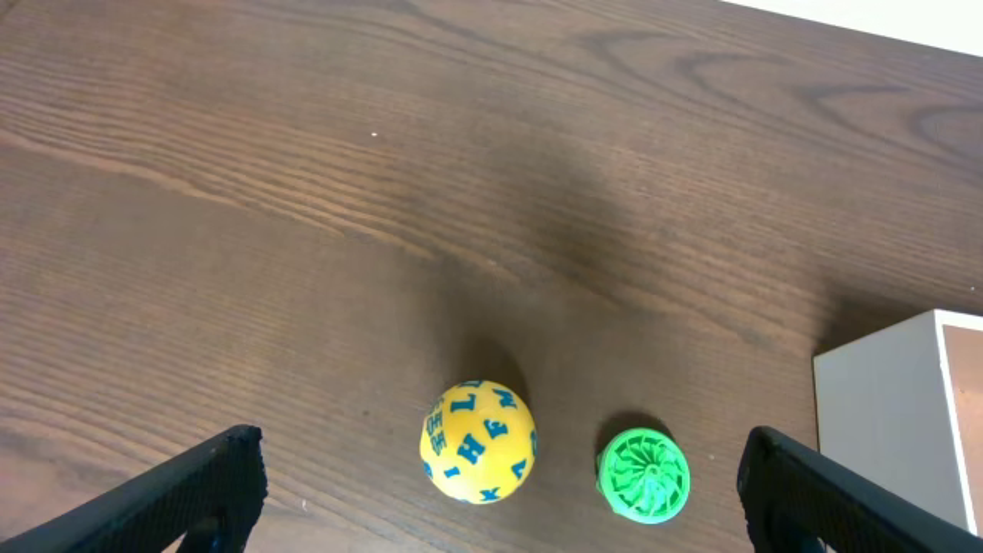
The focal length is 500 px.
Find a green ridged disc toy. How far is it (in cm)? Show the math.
Location: (642, 472)
Endpoints: (612, 509), (676, 445)
Span in pixels = √((676 - 612)² + (509 - 445)²) = 91 px
Real span ≈ 5.3 cm
Depth = focal length · real span / span in pixels = 500 · 5.3 / 91 = 29.1 cm
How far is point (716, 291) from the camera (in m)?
0.362
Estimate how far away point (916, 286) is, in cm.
37.0
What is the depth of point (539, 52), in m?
0.450
